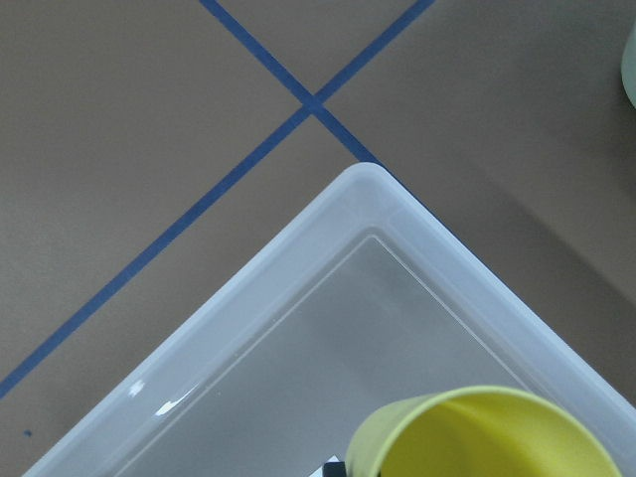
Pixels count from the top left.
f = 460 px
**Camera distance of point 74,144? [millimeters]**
325

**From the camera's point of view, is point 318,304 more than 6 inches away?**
yes

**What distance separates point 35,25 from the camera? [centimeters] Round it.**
34

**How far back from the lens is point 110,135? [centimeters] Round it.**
32

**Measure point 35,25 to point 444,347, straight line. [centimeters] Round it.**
37

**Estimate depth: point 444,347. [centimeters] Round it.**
28

